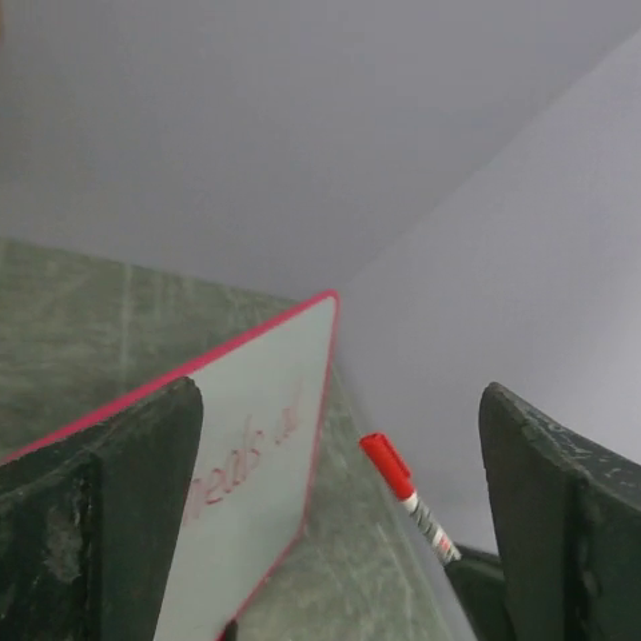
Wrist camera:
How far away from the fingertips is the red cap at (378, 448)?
Straight-line range from the fingertips to the red cap at (378, 448): 6.6 inches.
